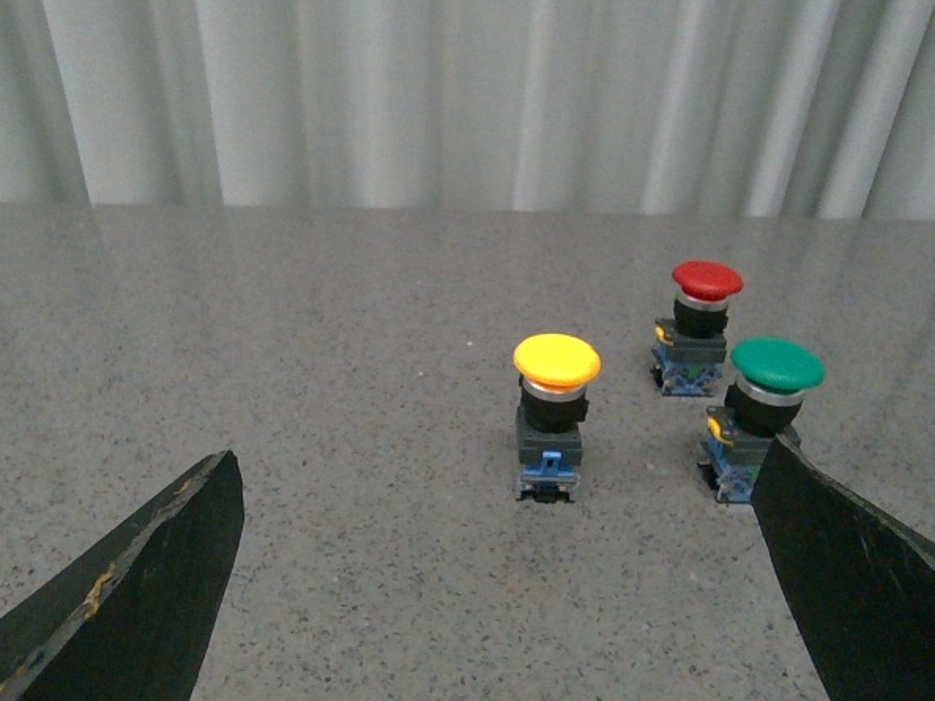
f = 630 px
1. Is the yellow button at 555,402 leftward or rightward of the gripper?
right
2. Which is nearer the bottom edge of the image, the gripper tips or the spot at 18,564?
the spot at 18,564
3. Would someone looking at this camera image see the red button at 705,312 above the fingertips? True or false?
true
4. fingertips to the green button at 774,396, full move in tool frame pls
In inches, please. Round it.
6 inches right; 4 inches down; 6 inches forward
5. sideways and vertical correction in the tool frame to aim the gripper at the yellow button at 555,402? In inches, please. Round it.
2 inches right; 4 inches down
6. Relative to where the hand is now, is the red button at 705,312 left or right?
right
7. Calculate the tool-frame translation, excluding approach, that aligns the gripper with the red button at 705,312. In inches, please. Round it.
6 inches right; 4 inches down
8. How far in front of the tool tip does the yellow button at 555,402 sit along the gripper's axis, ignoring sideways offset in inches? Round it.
6 inches
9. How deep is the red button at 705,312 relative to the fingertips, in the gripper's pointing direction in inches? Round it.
9 inches
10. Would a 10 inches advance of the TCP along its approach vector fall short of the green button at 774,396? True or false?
false
